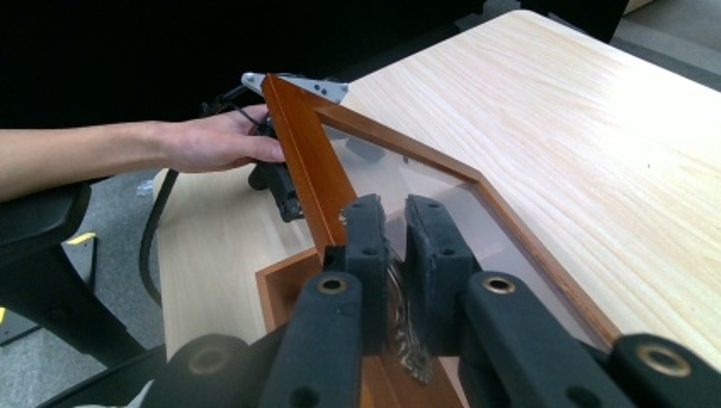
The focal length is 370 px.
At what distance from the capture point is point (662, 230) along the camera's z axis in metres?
0.30

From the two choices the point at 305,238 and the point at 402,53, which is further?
the point at 402,53

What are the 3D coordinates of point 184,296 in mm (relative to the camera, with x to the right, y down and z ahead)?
(-172, 91, 361)

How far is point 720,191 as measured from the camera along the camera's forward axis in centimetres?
31.4

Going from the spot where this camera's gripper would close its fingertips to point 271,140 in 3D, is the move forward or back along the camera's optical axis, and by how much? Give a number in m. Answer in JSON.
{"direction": "forward", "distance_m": 0.208}

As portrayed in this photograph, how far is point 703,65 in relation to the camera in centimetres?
135.3

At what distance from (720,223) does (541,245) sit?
14.7cm

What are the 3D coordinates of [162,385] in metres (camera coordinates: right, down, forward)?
(-0.028, 0.026, 0.052)

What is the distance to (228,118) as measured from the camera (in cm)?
34.5

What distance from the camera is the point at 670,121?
0.37 meters

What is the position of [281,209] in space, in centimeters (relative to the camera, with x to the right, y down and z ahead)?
(-7.0, 0.6, 33.0)

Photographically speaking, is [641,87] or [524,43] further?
[524,43]

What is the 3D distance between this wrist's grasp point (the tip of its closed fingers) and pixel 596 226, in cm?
28.4

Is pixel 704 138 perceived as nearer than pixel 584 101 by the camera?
Yes

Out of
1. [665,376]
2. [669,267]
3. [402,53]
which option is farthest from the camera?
[402,53]

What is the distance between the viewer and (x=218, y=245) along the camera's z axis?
39.3 cm

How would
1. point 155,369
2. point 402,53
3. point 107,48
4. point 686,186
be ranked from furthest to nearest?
point 402,53 → point 107,48 → point 155,369 → point 686,186

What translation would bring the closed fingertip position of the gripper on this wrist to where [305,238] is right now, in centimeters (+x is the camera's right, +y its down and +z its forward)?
(-6.4, 2.9, 26.5)

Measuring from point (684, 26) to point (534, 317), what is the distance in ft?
6.84

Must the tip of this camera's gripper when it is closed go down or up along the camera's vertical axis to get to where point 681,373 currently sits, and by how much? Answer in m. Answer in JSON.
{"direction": "down", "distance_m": 0.017}

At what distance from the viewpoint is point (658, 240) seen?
0.30 metres

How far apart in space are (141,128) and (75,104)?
2.744 feet

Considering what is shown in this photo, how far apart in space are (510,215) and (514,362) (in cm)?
28.2

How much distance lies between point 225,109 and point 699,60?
1.78 metres

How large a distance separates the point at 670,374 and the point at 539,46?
54.3 centimetres

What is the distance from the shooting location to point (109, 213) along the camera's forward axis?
1.50 m

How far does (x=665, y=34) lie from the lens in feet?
4.93
